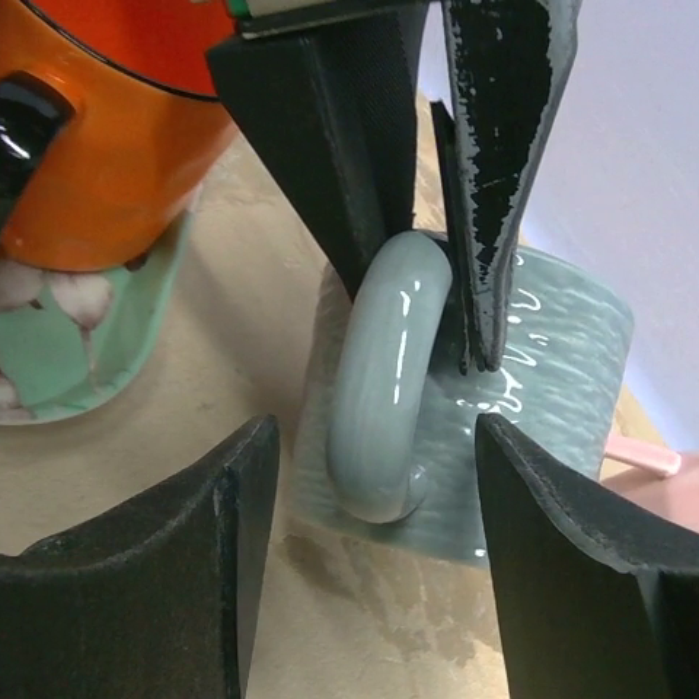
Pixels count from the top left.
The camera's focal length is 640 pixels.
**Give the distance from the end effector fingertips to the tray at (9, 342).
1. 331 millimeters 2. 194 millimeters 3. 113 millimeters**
3.

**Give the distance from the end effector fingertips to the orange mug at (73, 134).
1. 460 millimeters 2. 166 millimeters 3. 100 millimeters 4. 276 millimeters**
3.

